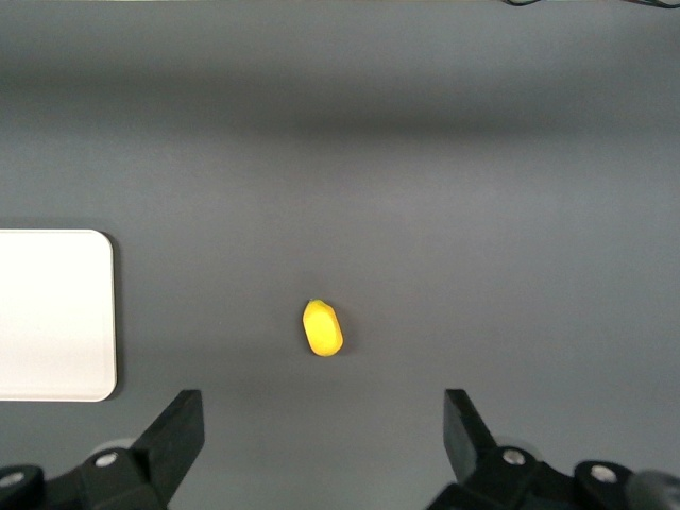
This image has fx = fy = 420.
<question>what is distance of the surface at (175, 377) to the camera
Options: 0.061 meters | 0.280 meters | 0.603 meters | 0.130 meters</question>
<answer>0.603 meters</answer>
<question>Find the distance between the surface at (125, 166) and the camera.
Options: 1.187 meters | 2.456 meters | 5.081 meters | 0.574 meters</question>
<answer>0.574 meters</answer>
<question>Check whether the distance from the camera to the surface at (341, 134) exceeds 0.3 meters.
Options: No | Yes</question>
<answer>Yes</answer>
<question>How far away does the surface at (249, 424) sit from the point where this was shot?
Options: 0.602 meters | 4.638 meters | 1.189 meters | 2.349 meters</question>
<answer>0.602 meters</answer>
<question>Estimate the distance from the camera to the surface at (426, 491).
Options: 0.630 meters | 0.924 meters | 1.355 meters | 1.986 meters</question>
<answer>0.630 meters</answer>
<question>How far off is the surface at (168, 186) from the surface at (333, 289)?
Options: 0.383 meters | 0.265 meters</question>
<answer>0.265 meters</answer>
<question>Please verify whether the lens is less than 0.8 meters from the surface at (168, 186).
Options: Yes | No</question>
<answer>Yes</answer>
